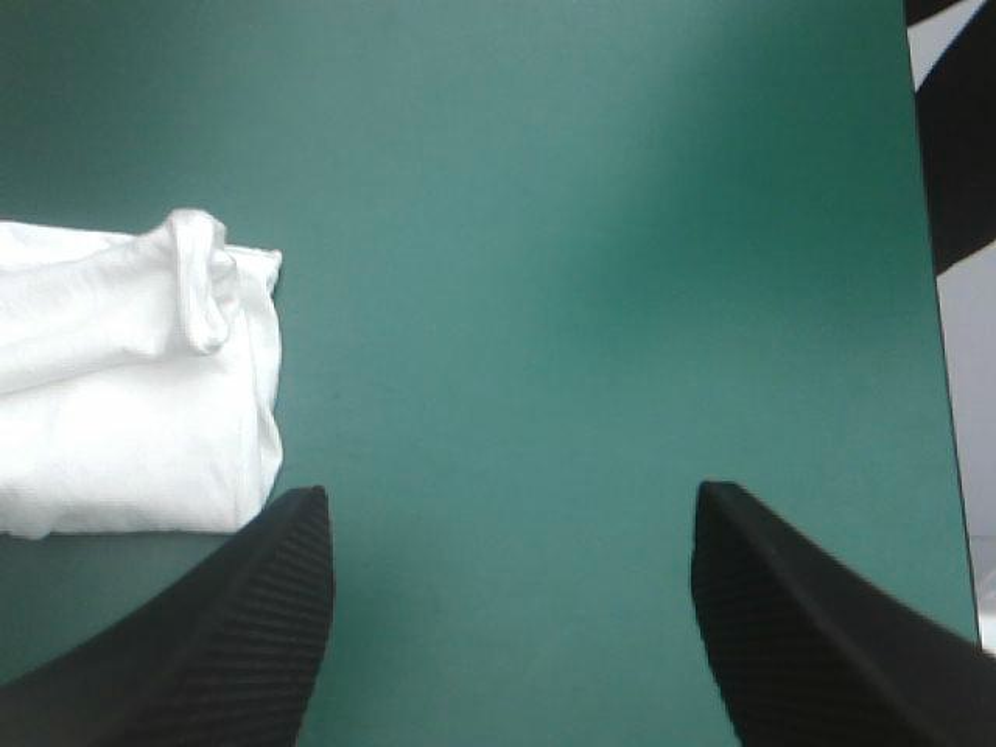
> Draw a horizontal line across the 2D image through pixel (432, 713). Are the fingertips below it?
no
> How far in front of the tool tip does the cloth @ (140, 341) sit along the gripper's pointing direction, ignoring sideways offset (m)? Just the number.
0.219
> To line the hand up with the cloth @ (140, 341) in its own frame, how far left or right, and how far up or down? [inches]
left 6.3 / down 2.0
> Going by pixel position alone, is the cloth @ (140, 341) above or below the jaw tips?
above
